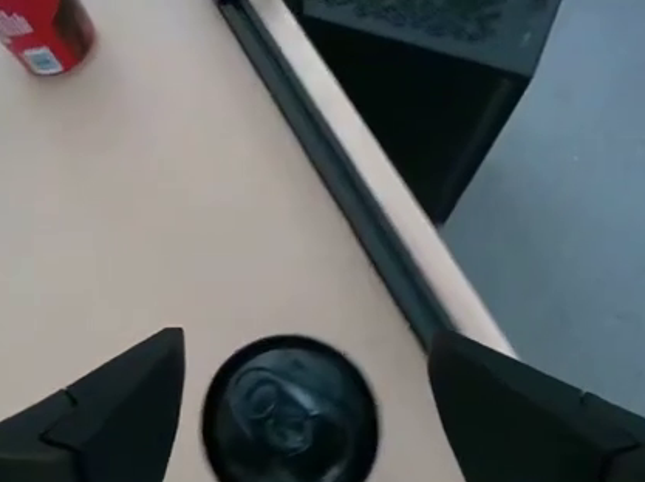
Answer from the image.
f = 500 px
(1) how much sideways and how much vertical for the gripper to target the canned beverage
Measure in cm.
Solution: 16.3 cm to the left and 9.5 cm up
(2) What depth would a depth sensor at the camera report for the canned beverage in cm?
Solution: 33.1 cm
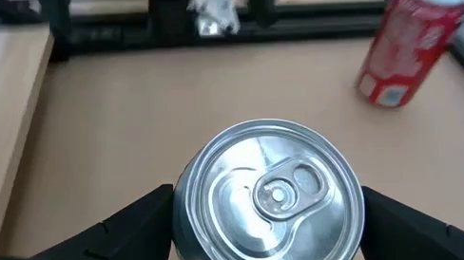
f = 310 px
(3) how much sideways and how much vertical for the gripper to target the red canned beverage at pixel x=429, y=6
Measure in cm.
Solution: 15.4 cm to the right and 7.9 cm up
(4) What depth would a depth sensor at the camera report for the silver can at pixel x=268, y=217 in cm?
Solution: 8.7 cm
